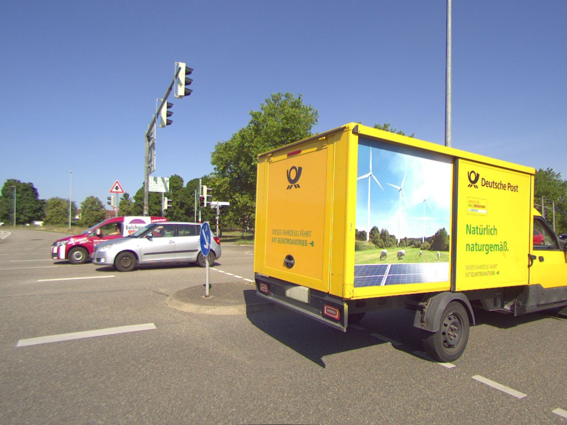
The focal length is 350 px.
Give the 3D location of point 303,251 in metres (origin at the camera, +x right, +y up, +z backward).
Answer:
(0.16, -0.30, -2.81)

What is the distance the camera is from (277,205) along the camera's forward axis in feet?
8.77

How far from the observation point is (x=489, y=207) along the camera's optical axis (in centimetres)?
416

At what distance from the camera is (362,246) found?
315 centimetres

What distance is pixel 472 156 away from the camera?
3.92m

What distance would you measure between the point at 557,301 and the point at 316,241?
4.83 metres

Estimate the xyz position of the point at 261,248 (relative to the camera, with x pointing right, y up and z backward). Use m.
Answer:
(-0.16, -0.26, -2.56)

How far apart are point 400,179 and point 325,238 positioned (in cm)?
108

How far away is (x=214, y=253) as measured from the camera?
330 cm

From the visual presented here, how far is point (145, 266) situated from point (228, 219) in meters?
8.31

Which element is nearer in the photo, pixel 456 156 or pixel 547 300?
pixel 456 156

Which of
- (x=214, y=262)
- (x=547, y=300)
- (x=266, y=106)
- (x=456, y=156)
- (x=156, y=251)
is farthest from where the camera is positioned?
(x=156, y=251)

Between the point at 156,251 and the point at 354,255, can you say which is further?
the point at 156,251

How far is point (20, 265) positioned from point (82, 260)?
2.15 meters

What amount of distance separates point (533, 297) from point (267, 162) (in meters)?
4.59

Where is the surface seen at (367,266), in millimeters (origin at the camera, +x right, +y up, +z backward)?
(764, -471, -3178)

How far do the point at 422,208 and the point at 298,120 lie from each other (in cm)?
166

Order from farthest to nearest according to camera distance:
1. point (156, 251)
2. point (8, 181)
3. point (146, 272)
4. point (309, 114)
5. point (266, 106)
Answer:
1. point (8, 181)
2. point (156, 251)
3. point (146, 272)
4. point (309, 114)
5. point (266, 106)

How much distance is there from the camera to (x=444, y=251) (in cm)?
371

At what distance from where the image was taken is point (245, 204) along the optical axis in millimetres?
2817

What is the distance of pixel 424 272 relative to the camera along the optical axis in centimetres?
351

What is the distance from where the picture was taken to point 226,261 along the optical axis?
9.93ft

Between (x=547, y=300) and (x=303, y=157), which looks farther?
(x=547, y=300)
